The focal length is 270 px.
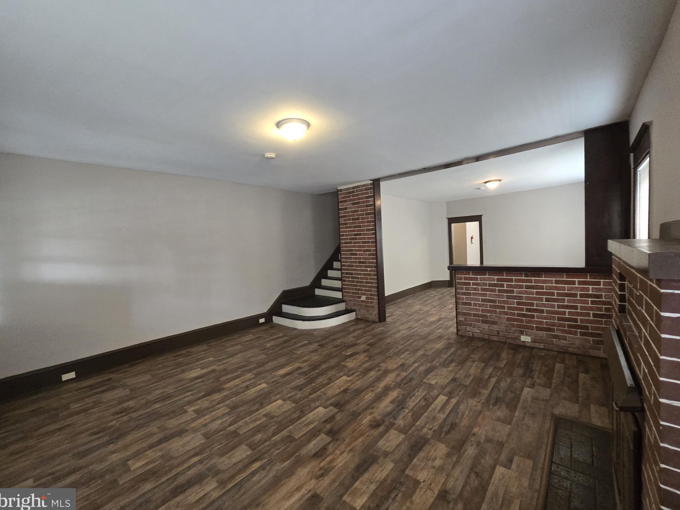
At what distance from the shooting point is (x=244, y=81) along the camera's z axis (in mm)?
1712

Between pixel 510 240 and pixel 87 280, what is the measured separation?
8.19 meters

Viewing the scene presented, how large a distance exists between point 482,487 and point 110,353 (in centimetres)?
407

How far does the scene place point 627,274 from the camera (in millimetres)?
1336

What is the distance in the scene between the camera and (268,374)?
3070 millimetres

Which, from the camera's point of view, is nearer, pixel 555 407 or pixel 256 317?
pixel 555 407

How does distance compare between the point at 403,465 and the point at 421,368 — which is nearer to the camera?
the point at 403,465

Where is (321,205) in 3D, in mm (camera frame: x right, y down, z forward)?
(-409, -1118, 6177)

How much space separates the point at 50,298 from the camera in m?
2.99

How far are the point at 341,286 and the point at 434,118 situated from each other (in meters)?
3.60

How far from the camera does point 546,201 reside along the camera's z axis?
6.39 meters

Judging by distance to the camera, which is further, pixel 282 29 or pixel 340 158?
pixel 340 158

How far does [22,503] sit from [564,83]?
4.35 m

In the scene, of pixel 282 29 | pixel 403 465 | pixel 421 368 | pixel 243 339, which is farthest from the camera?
pixel 243 339

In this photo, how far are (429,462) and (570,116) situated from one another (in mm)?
3023

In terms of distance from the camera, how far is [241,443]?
1988mm

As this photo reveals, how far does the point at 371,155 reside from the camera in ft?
10.9

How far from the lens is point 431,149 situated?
3.22 metres

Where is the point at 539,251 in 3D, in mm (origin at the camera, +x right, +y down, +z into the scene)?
(4743, -76, 6573)

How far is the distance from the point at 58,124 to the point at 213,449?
111 inches

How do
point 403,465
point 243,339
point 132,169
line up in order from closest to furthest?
point 403,465, point 132,169, point 243,339

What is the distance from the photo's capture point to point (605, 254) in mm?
2805

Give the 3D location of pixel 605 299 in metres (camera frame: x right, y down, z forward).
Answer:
(2.83, 0.48, 2.94)
